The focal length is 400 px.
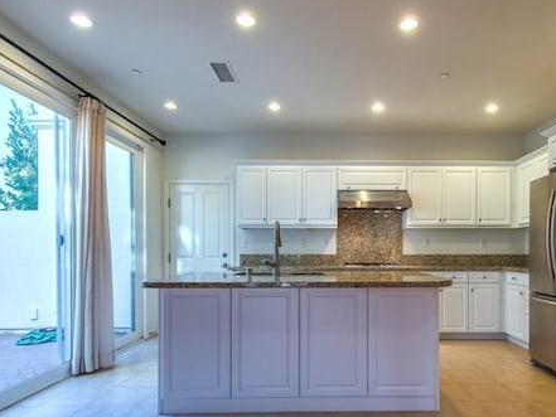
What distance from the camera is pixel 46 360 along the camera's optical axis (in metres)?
3.75

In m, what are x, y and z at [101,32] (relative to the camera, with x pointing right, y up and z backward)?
(-1.30, 1.32, -3.20)

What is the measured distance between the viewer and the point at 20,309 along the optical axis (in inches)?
138

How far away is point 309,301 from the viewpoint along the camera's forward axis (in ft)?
9.62

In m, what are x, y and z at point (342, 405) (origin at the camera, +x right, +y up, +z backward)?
(0.47, -1.43, -2.87)

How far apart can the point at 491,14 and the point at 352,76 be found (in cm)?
137

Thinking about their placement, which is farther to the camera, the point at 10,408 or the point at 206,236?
the point at 206,236

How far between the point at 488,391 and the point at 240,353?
2080 millimetres

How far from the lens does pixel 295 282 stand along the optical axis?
285cm

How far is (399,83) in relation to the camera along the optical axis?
3896 millimetres

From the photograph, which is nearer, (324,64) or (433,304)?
(433,304)

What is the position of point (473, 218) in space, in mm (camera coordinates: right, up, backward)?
(2675, -137, -5261)

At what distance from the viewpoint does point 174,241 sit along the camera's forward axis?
19.8 ft

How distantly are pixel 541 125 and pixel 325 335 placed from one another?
434cm

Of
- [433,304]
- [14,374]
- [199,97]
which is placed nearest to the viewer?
[433,304]

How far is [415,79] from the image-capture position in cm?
378

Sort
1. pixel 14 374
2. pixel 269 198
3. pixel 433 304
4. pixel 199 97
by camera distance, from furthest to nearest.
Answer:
pixel 269 198 → pixel 199 97 → pixel 14 374 → pixel 433 304

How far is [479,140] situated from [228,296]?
457cm

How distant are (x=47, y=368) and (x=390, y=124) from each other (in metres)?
4.56

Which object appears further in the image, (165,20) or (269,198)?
(269,198)

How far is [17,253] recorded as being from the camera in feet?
11.4

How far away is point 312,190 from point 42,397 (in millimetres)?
3570

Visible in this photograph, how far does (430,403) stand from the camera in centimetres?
282
